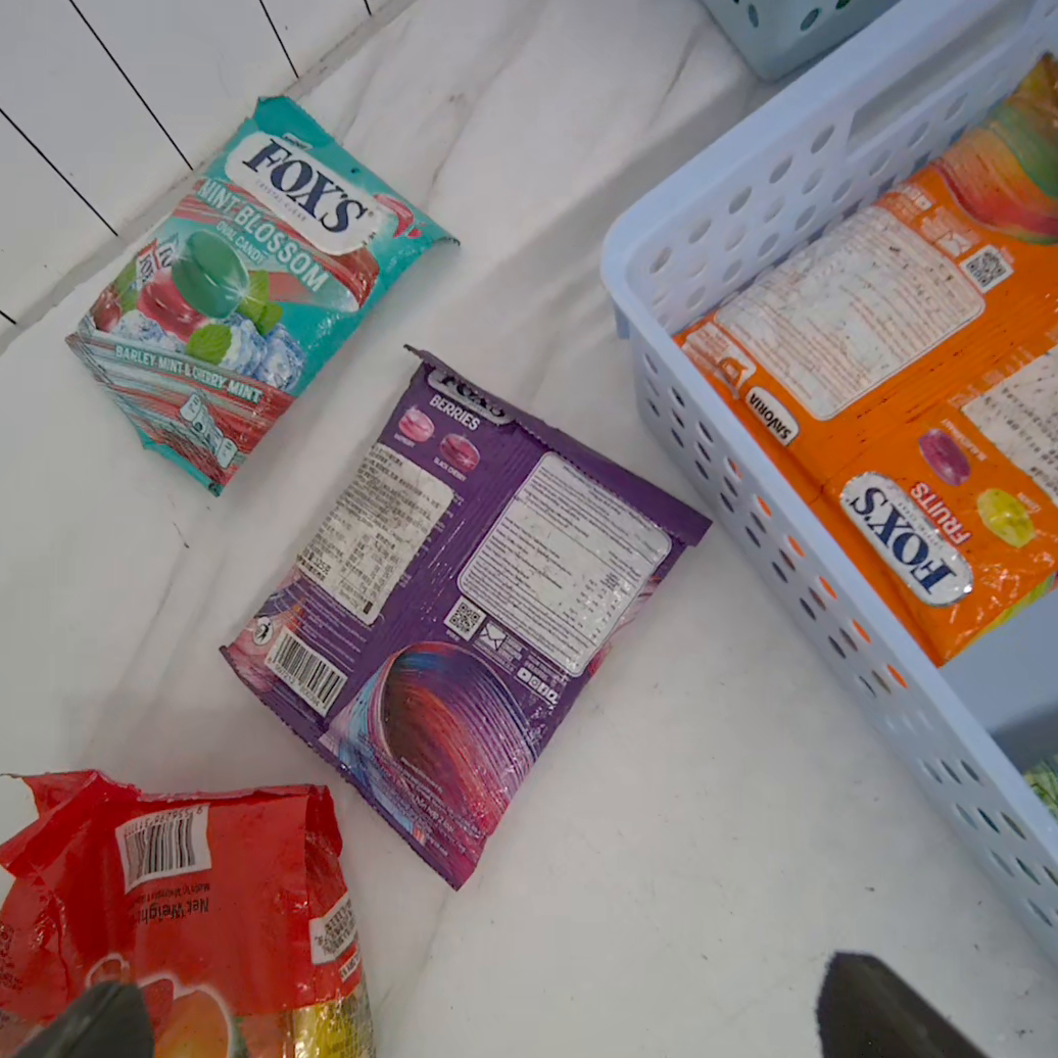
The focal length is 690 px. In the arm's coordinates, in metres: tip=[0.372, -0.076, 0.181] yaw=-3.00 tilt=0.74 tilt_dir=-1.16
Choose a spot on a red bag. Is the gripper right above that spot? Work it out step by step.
Red bag: pixel (212, 922)
Spot straight below the gripper: (551, 876)
Gap right in the image ≈ -0.107 m
Gap up in the image ≈ -0.011 m
Image right, in the arm's axes = (cos(yaw), sin(yaw)) = (cos(-3.00), sin(-3.00)) = (-0.990, -0.141)
Image up, in the arm's axes = (-sin(yaw), cos(yaw)) = (0.141, -0.990)
Move = gap right × image right + gap up × image up = -0.107 × (-0.990, -0.141) + (-0.011) × (0.141, -0.990) = (0.104, 0.026) m
Target = tip + move = (0.372, -0.076) + (0.104, 0.026) = (0.476, -0.050) m
Distance to move = √(0.104² + 0.026²) = 0.107 m
Lined up (within 0.02 m)? 0.107 ≥ 0.02, so no
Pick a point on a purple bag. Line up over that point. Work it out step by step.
Purple bag: pixel (468, 595)
Spot straight below the gripper: (551, 876)
Gap right in the image ≈ -0.023 m
Gap up in the image ≈ 0.094 m
Image right, in the arm's axes = (cos(yaw), sin(yaw)) = (cos(-3.00), sin(-3.00)) = (-0.990, -0.141)
Image up, in the arm's axes = (-sin(yaw), cos(yaw)) = (0.141, -0.990)
Move = gap right × image right + gap up × image up = -0.023 × (-0.990, -0.141) + 0.094 × (0.141, -0.990) = (0.036, -0.090) m
Target = tip + move = (0.372, -0.076) + (0.036, -0.090) = (0.408, -0.166) m
Distance to move = √(0.036² + (-0.090)²) = 0.097 m
Already lined up (within 0.02 m)? 0.097 ≥ 0.02, so no
